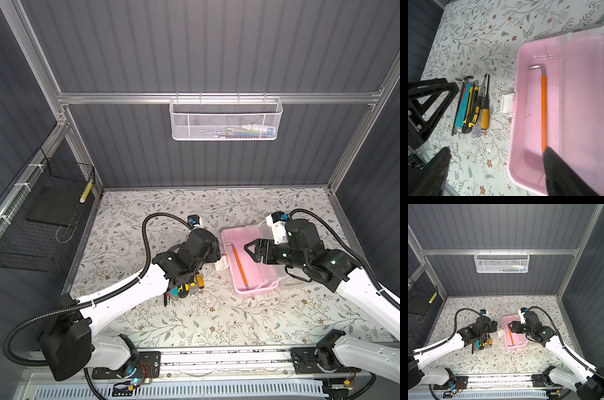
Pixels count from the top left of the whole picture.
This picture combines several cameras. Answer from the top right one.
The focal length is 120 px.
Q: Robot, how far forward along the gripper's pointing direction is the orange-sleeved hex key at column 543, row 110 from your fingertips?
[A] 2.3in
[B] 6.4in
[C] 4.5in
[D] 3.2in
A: B
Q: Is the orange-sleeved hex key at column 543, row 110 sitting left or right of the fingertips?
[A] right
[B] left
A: A
